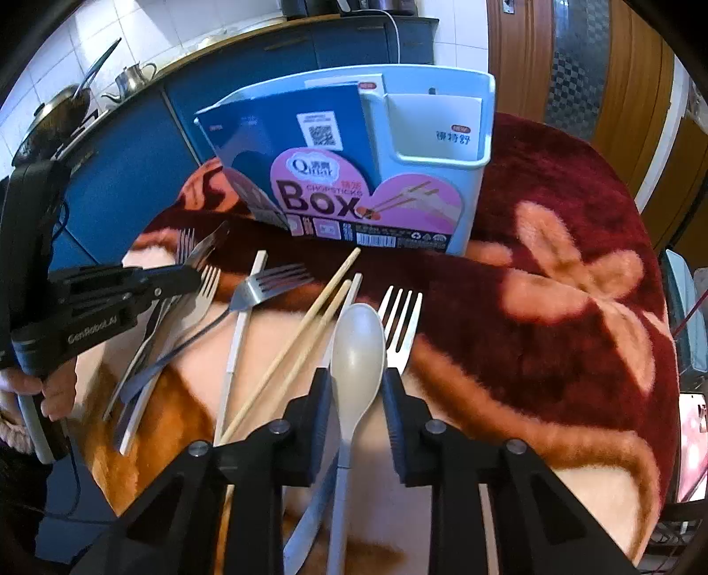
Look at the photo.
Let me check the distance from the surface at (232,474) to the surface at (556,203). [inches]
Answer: 11.0 inches
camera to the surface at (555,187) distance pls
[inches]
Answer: 7.5 inches
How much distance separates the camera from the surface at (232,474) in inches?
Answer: 2.5 inches
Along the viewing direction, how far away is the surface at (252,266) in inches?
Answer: 7.4 inches
